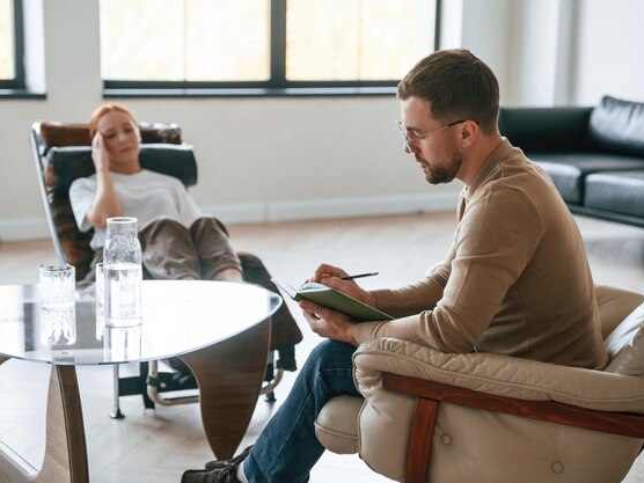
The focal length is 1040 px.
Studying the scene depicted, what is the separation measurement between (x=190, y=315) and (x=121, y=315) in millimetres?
204

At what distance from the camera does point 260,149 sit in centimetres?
688

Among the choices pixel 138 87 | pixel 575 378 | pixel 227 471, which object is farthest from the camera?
pixel 138 87

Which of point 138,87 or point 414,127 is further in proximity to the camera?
point 138,87

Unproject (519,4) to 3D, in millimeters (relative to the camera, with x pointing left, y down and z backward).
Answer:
(-1463, -1759, -7688)

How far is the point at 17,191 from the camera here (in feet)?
20.3

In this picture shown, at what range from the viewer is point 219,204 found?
22.4ft

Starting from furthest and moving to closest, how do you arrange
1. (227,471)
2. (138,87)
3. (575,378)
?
(138,87) → (227,471) → (575,378)

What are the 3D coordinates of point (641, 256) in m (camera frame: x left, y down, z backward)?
(-1.88, 0.09, -6.10)

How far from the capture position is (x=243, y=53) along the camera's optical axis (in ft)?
23.0

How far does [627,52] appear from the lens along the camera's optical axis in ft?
23.4

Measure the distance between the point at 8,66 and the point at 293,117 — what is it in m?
1.84

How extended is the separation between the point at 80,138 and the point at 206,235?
0.89 meters

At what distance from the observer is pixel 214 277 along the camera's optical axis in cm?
369

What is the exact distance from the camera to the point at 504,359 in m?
2.13

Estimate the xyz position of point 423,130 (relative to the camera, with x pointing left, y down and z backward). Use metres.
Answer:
(-0.22, -0.24, -2.27)

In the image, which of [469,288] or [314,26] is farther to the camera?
[314,26]

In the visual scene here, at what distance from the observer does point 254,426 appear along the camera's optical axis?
339cm

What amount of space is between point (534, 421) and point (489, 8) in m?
5.94

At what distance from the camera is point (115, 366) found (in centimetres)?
341

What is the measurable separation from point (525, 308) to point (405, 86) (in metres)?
0.55

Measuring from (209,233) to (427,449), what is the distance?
1.86m
